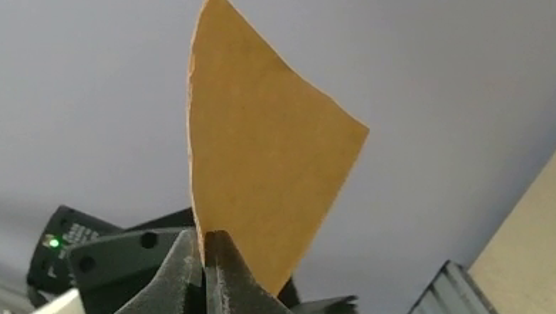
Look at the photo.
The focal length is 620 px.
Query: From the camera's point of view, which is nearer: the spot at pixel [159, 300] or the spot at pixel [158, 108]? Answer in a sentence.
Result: Looking at the spot at pixel [159, 300] and the spot at pixel [158, 108], the camera sits closer to the spot at pixel [159, 300].
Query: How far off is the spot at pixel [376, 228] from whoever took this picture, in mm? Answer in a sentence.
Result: The estimated depth of the spot at pixel [376, 228] from the camera is 807 mm.
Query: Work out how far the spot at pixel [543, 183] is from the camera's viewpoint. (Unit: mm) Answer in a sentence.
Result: The camera is separated from the spot at pixel [543, 183] by 747 mm.
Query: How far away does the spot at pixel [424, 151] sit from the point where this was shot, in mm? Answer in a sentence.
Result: As far as I can tell, the spot at pixel [424, 151] is 776 mm from the camera.
